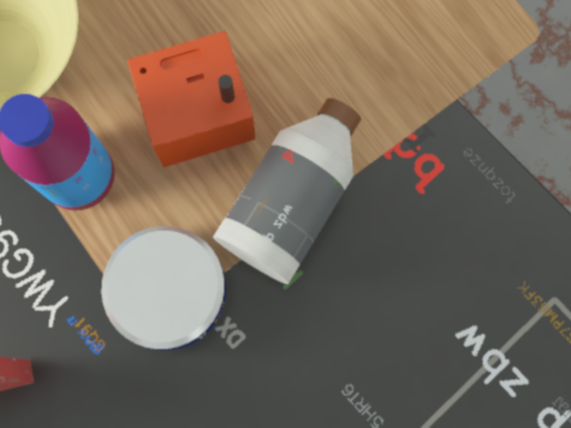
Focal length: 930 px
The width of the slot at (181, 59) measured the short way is 0.9 cm.
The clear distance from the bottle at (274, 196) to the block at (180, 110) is 1.7 cm.
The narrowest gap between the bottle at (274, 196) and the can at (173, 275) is 0.6 cm.
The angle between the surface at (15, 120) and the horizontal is 0°.
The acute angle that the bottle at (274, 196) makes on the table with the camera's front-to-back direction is 30°.
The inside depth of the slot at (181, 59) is 0.3 cm.
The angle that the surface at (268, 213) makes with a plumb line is 83°.
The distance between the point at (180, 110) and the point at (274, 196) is 9.0 cm.
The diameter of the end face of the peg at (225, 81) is 1.0 cm.
